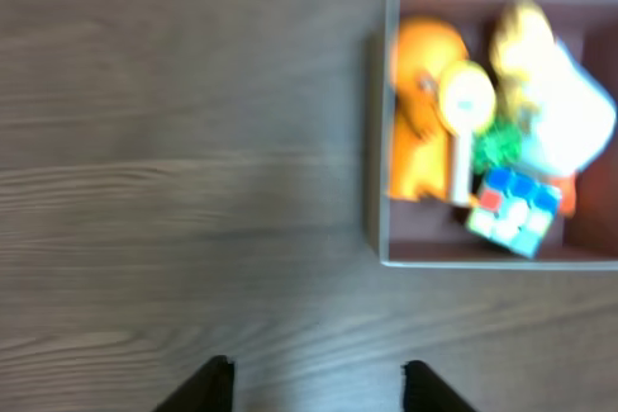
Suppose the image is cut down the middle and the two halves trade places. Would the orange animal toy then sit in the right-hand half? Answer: No.
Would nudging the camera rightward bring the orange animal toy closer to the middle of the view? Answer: Yes.
